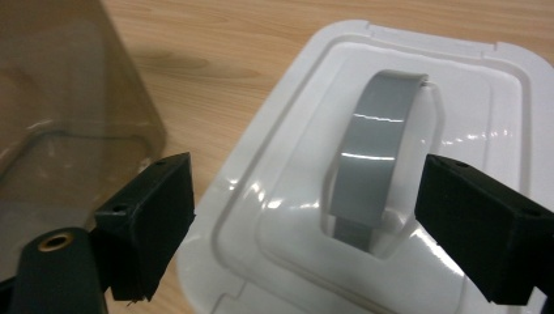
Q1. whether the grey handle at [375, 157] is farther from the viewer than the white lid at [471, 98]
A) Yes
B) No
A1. B

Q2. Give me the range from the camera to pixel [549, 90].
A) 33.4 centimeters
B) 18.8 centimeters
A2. B

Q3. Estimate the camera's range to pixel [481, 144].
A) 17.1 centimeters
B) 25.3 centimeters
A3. A

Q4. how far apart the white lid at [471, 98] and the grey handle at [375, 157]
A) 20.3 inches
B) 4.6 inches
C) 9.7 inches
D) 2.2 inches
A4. B

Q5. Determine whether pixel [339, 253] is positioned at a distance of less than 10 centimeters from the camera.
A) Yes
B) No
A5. B

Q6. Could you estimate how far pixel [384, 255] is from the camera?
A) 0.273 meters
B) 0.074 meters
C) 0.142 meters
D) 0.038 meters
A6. C

